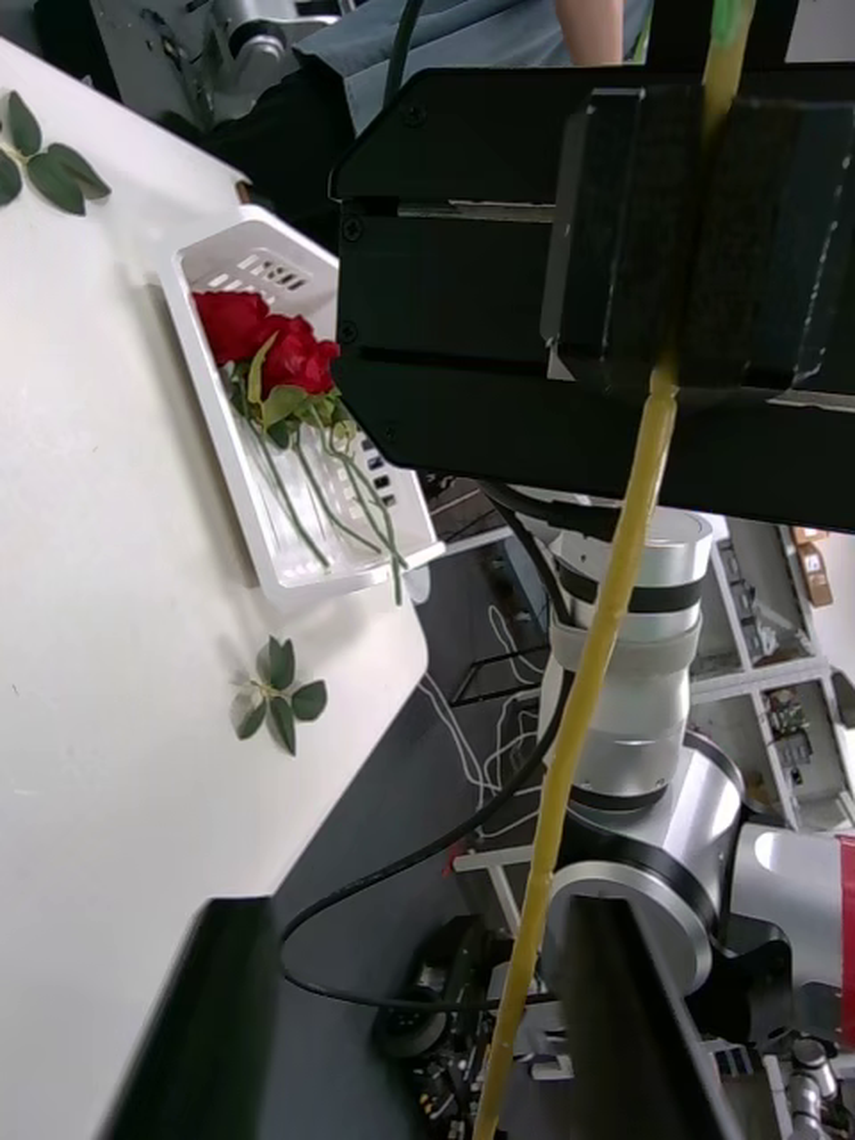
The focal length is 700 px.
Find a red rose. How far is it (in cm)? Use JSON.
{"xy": [230, 326], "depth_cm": 64.8}
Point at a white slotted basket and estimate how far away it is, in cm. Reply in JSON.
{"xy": [284, 268], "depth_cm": 74.1}
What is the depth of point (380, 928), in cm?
208.1
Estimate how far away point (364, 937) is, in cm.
199.4
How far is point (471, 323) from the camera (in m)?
0.13
